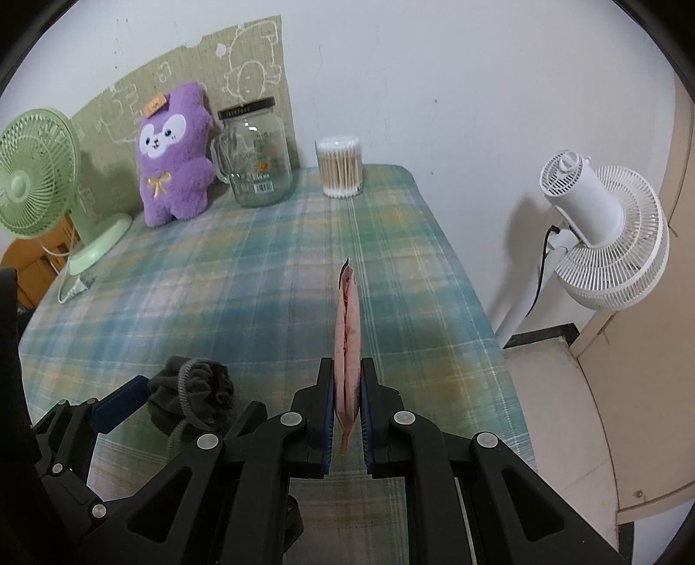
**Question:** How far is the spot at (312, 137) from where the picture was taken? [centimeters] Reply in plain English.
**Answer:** Along the camera's viewing axis, the spot at (312, 137) is 36.3 centimeters out.

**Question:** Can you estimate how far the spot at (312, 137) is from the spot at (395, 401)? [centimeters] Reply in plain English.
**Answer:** The segment joining the spot at (395, 401) and the spot at (312, 137) has a length of 40.4 centimeters.

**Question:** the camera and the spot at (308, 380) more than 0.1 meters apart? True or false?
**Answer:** true

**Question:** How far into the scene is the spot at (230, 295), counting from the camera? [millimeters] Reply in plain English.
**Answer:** The spot at (230, 295) has a depth from the camera of 217 millimeters.

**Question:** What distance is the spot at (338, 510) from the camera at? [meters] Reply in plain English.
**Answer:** The z-distance from the camera to the spot at (338, 510) is 0.106 meters.

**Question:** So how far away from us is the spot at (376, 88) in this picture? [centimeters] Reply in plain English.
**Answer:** In camera coordinates, the spot at (376, 88) has a depth of 30.7 centimeters.

